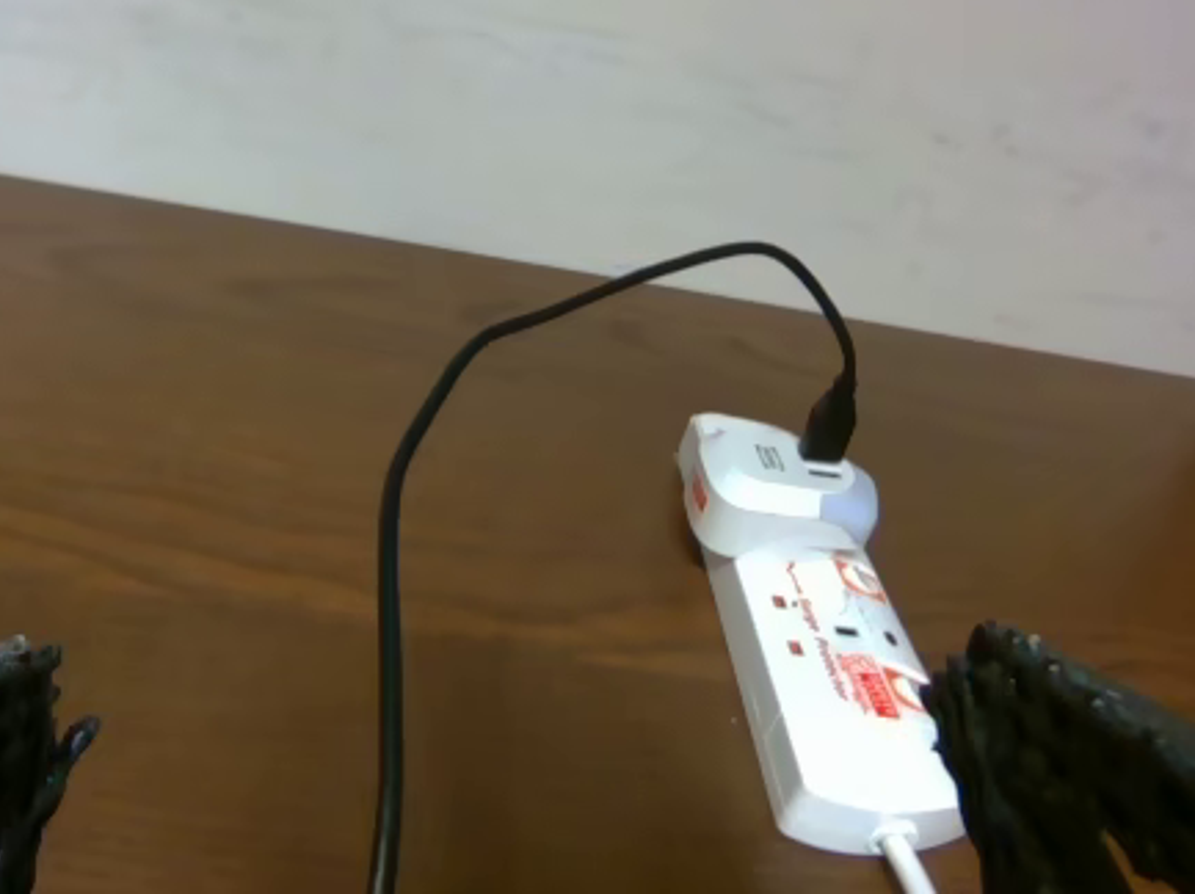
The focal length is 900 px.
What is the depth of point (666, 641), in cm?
33.4
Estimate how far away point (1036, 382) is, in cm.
60.1
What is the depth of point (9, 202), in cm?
57.7
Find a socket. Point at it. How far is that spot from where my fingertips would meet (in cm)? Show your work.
Where the fingertips would meet: pixel (478, 721), depth ≈ 9.5 cm
Socket: pixel (834, 674), depth ≈ 29.9 cm
Ahead = object depth − fingertip depth = 29.9 − 9.5 = 20.4 cm
Right of the fingertips ≈ 11.9 cm
Down from the fingertips ≈ 6.0 cm
Total distance = √(ahead² + right² + down²) = √(20.4² + 11.9² + 6.0²) = 24.4 cm
